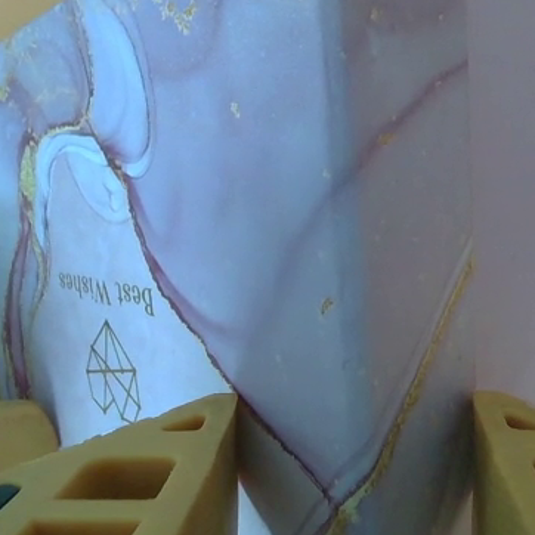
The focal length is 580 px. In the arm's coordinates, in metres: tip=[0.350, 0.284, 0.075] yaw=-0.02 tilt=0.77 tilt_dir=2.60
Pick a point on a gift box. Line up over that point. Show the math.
Gift box: at (254, 157)
Going straight down, the gripper lands at: (358, 422)
Gap right in the image ≈ -0.007 m
Gap up in the image ≈ 0.043 m
Image right, in the arm's axes = (cos(yaw), sin(yaw)) = (cos(-0.02), sin(-0.02)) = (1.000, -0.020)
Image up, in the arm's axes = (-sin(yaw), cos(yaw)) = (0.020, 1.000)
Move = gap right * image right + gap up * image up = -0.007 * (1.000, -0.020) + 0.043 * (0.020, 1.000) = (-0.006, 0.043) m
New position = tip + move = (0.350, 0.284) + (-0.006, 0.043) = (0.344, 0.327) m
Distance to move = sqrt((-0.006)^2 + 0.043^2) = 0.043 m
Lined up before the move (within 0.02 m)? 0.043 >= 0.02, so no
